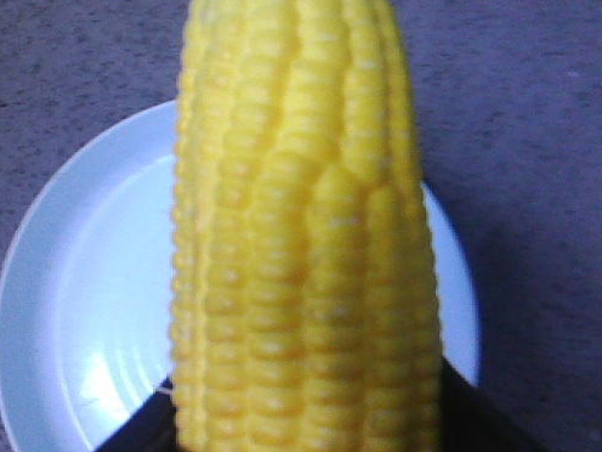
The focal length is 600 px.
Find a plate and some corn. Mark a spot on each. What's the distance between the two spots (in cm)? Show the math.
Plate: at (81, 300), depth ~ 25.0 cm
Corn: at (306, 327), depth ~ 8.1 cm
Gap in the image plane ~ 9.3 cm
Depth gap = 25.0 - 8.1 = 16.9 cm
Total distance = sqrt(gap in the image plane**2 + depth gap**2) = sqrt(9.3**2 + 16.9**2) = 19.3 cm
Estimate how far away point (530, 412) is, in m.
0.223
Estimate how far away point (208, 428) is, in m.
0.083
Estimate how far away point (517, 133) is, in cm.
25.0
